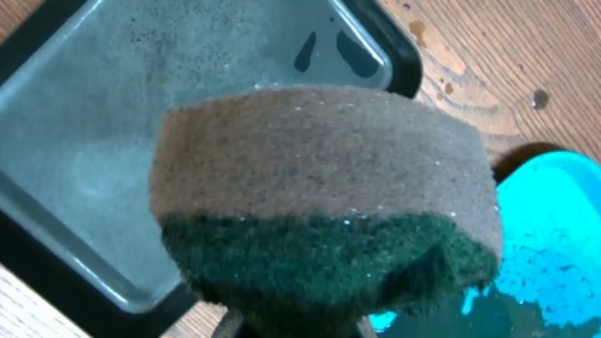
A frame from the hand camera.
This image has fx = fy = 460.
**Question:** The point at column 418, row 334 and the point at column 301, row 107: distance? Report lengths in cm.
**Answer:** The distance is about 33.8 cm.

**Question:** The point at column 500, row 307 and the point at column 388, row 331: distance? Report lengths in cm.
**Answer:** The distance is about 9.2 cm.

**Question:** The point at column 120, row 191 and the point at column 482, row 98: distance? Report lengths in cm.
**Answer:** The distance is about 26.2 cm.

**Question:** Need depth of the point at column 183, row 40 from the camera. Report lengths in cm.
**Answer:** 29.0 cm from the camera.

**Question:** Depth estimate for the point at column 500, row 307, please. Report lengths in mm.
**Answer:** I'd estimate 371 mm.

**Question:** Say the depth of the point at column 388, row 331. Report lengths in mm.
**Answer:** 362 mm or so.

